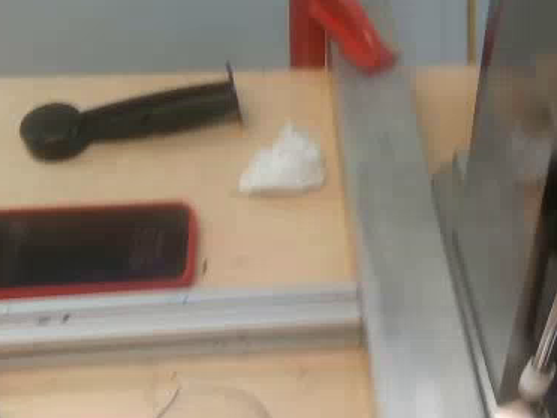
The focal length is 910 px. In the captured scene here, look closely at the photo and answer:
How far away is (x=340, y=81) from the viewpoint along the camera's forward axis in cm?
61.8

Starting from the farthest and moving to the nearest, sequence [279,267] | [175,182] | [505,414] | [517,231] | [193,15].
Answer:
[193,15] → [175,182] → [279,267] → [505,414] → [517,231]

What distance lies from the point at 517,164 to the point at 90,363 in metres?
0.265

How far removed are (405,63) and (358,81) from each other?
0.038m

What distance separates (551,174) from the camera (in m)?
0.341

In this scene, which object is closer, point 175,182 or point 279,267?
point 279,267

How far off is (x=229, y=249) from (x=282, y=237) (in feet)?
0.112

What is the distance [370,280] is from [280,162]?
13.2 cm

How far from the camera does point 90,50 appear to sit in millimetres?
1213

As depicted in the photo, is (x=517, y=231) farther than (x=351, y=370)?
No

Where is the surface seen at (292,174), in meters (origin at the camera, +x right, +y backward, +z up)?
(0.009, -0.595, 0.023)

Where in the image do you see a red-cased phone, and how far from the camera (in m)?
(71, 249), 0.559 m

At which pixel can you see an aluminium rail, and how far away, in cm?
(87, 321), 50.7 cm

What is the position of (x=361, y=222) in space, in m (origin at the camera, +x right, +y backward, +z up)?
(0.048, -0.523, -0.008)

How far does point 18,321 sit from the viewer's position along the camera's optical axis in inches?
20.00

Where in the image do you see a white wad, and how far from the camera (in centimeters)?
(285, 164), 59.4 centimeters

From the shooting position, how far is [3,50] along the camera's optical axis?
122.2cm

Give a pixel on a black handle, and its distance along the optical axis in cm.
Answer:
(131, 114), 63.7 cm

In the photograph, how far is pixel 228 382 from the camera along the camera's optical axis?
50.4 centimetres

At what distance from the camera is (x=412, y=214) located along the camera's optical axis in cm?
52.5

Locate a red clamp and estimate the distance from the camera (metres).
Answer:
[334,12], 0.641 metres

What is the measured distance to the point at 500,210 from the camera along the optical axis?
16.49 inches
